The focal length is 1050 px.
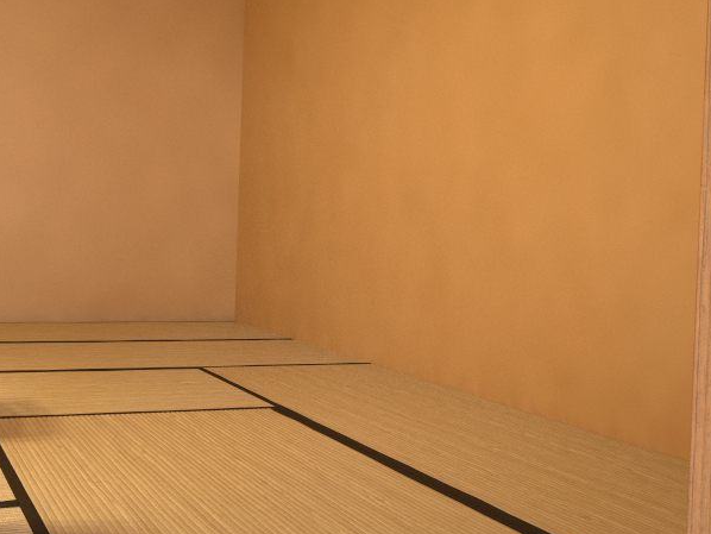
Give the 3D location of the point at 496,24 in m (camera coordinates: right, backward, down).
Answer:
(0.52, -3.91, -0.90)

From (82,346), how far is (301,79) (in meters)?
1.83

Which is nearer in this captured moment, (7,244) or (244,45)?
(7,244)

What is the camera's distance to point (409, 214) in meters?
4.50

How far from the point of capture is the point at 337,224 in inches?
204

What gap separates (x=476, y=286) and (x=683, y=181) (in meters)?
1.14

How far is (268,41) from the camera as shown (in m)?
6.11

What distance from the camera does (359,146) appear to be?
4.96 meters

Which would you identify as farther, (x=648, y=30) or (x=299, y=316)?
(x=299, y=316)

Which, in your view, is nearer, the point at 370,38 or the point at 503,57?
the point at 503,57

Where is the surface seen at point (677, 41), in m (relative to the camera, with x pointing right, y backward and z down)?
(0.92, -3.06, -0.65)

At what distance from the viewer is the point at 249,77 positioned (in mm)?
6399

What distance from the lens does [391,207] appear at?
15.3ft

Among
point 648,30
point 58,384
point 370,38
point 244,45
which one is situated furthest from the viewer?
point 244,45

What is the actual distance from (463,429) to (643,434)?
534 millimetres

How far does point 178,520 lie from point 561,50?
83.7 inches

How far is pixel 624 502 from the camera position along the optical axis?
2508mm

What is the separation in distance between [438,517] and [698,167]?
131 centimetres

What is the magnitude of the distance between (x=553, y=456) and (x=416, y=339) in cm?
149

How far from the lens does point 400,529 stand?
2196mm

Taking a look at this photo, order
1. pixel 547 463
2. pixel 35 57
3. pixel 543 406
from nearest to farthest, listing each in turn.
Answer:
pixel 547 463, pixel 543 406, pixel 35 57

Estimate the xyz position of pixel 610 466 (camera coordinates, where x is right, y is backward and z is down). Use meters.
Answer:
(0.68, -2.89, 0.54)

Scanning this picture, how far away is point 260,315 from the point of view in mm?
6141
